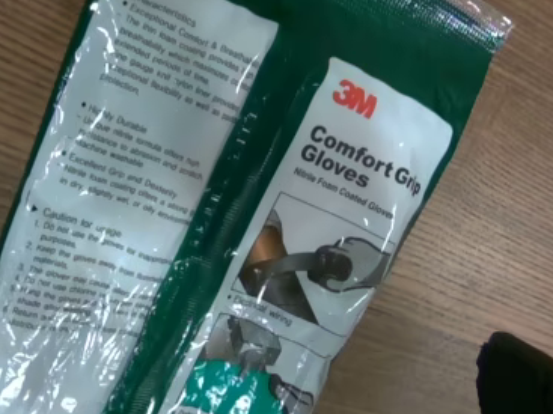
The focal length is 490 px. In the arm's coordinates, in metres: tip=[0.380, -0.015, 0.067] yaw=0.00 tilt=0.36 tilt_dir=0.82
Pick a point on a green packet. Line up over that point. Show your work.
Green packet: pixel (281, 53)
Going straight down, the gripper lands at: (169, 256)
Gap right in the image ≈ 0.035 m
Gap up in the image ≈ 0.064 m
Image right, in the arm's axes = (cos(yaw), sin(yaw)) = (cos(0.00), sin(0.00)) = (1.000, 0.000)
Image up, in the arm's axes = (-sin(yaw), cos(yaw)) = (0.000, 1.000)
Move = gap right × image right + gap up × image up = 0.035 × (1.000, 0.000) + 0.064 × (0.000, 1.000) = (0.035, 0.064) m
New position = tip + move = (0.380, -0.015) + (0.035, 0.064) = (0.415, 0.049) m
Length of the move = √(0.035² + 0.064²) = 0.073 m
Already lined up (within 0.02 m)? 0.073 ≥ 0.02, so no
